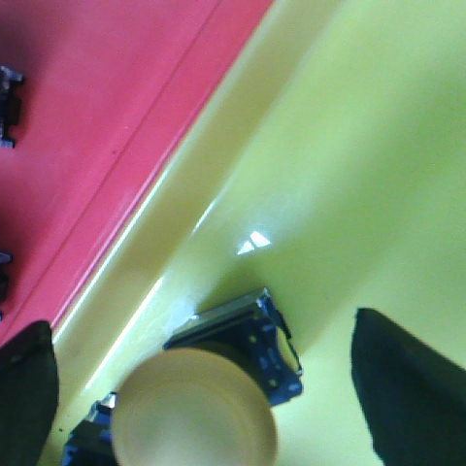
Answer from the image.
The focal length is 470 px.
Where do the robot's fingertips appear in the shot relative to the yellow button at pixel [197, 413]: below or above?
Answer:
above
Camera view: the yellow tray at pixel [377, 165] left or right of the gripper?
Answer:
right
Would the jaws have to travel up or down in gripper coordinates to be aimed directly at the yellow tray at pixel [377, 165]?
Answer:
up
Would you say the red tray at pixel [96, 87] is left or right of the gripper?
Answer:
left
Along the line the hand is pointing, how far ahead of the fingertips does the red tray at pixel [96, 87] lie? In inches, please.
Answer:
3.5 inches
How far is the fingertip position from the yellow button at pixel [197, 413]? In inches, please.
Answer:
0.9 inches
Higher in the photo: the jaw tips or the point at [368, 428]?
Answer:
the jaw tips
